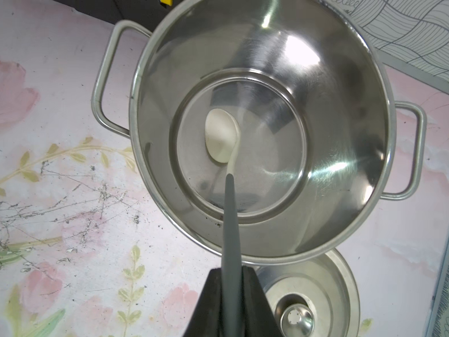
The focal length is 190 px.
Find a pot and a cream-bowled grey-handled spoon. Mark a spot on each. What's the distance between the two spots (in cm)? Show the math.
Pot: pixel (277, 61), depth ≈ 30.4 cm
Cream-bowled grey-handled spoon: pixel (221, 124), depth ≈ 27.9 cm
Offset across the image ≈ 13.1 cm
Depth offset = 30.4 - 27.9 = 2.5 cm
Straight-line distance = √(offset across the image² + depth offset²) = √(13.1² + 2.5²) = 13.3 cm
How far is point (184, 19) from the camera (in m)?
0.191
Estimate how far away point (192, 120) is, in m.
0.343
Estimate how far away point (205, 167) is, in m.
0.342
